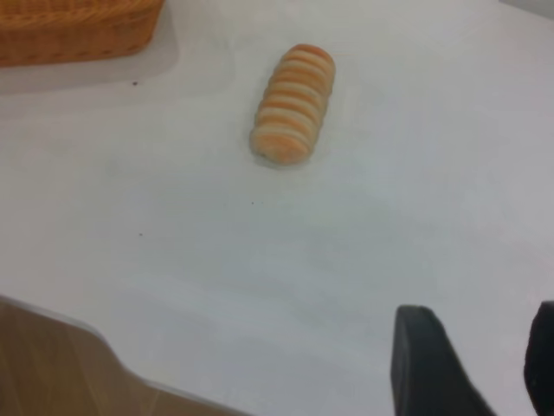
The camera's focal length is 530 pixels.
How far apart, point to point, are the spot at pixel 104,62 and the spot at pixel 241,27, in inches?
6 inches
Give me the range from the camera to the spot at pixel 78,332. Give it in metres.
0.41 metres
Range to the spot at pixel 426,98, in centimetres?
60 centimetres
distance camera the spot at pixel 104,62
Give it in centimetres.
55 centimetres
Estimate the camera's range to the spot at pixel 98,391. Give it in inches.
15 inches
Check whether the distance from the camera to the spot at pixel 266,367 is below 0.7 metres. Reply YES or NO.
YES
